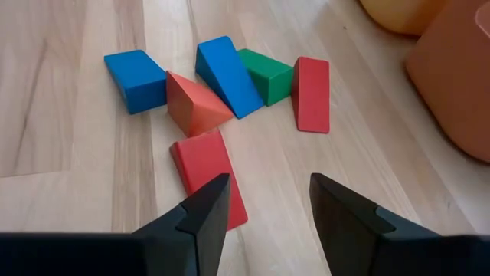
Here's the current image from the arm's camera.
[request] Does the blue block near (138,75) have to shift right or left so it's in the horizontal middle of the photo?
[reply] Right
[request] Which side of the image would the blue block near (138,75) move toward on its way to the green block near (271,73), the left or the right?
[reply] Right
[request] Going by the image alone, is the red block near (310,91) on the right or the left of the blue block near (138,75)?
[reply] Right
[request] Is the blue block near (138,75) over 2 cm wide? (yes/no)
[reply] Yes
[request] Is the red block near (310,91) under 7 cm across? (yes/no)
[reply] Yes
